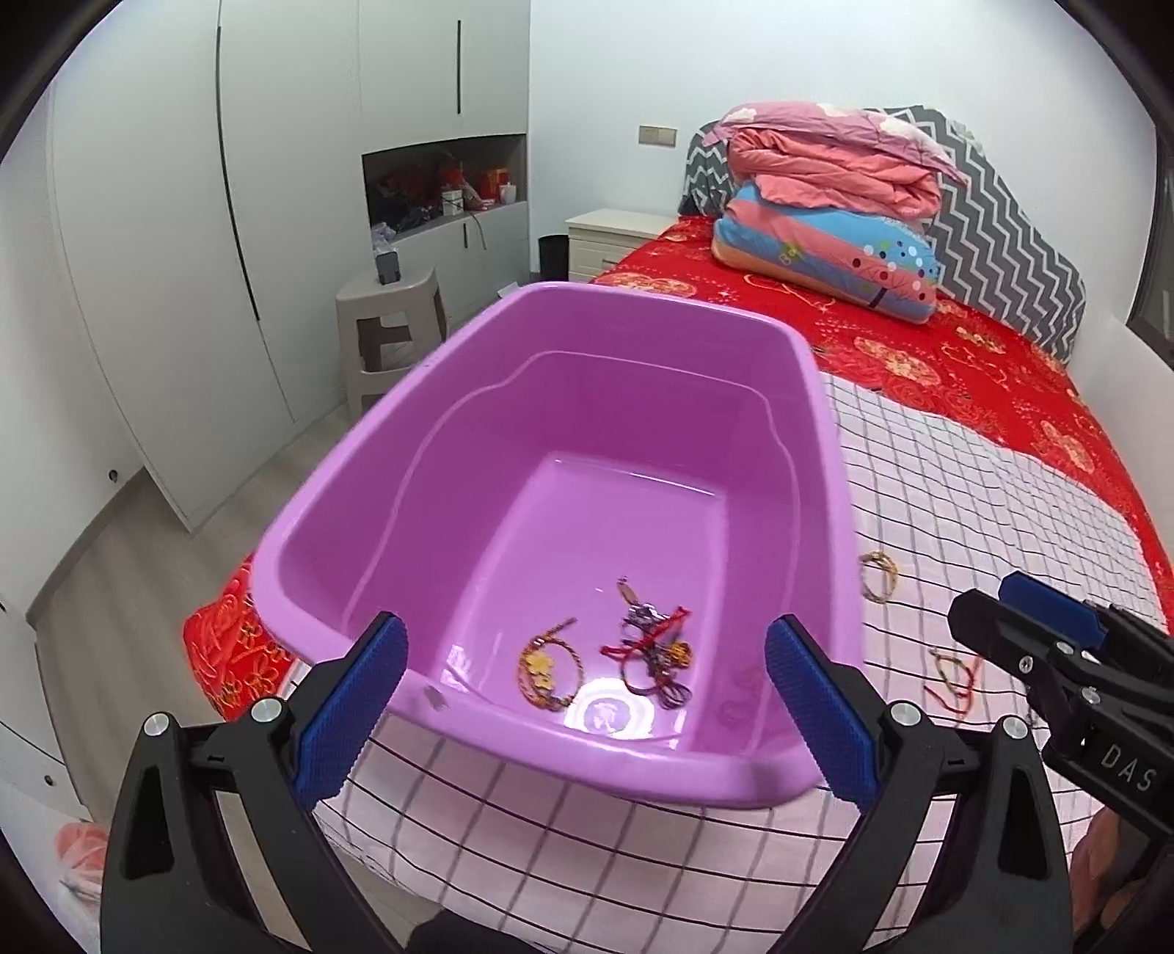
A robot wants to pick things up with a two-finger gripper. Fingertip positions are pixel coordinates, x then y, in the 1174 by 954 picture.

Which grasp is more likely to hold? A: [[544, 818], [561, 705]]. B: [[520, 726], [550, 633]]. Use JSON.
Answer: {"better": "A", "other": "finger_hits_object"}

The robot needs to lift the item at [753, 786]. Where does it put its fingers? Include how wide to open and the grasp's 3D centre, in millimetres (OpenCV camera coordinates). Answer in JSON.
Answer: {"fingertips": [[588, 827], [610, 723]], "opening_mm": 41, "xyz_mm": [4, 99, 135]}

